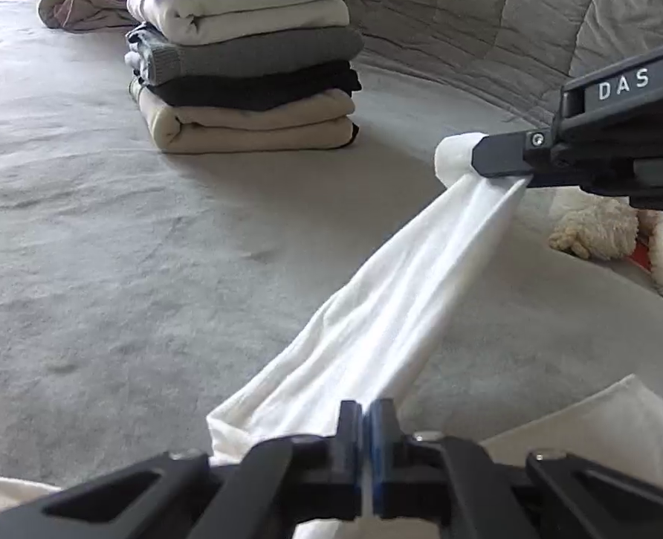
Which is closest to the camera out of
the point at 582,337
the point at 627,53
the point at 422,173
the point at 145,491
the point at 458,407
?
the point at 145,491

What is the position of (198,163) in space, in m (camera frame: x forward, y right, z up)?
(0.461, -0.114, 0.090)

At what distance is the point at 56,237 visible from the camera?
1.085ft

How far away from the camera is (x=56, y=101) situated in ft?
1.772

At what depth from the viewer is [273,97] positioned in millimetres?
483

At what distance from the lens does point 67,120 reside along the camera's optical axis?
497 mm

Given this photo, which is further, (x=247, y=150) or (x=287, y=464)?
(x=247, y=150)

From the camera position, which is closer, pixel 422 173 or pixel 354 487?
pixel 354 487

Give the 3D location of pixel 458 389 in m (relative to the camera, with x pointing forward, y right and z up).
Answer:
(0.276, 0.065, -0.062)

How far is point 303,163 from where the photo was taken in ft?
1.614

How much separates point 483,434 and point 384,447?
0.162m

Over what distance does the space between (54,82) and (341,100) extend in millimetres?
365

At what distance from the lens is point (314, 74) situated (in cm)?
49.5

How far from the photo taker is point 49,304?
27.5cm

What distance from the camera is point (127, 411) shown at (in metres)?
0.226

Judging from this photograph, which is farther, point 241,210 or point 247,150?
point 247,150

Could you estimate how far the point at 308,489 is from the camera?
0.095 metres

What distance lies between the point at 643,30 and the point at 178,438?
709 millimetres

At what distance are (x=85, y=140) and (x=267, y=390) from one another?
364 millimetres

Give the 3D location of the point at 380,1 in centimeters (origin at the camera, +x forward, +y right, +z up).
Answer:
(96.1, 8.8, 50.7)

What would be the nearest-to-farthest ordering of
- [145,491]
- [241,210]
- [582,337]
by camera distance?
1. [145,491]
2. [582,337]
3. [241,210]

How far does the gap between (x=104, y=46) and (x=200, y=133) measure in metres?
0.443

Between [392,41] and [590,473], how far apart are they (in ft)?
3.041
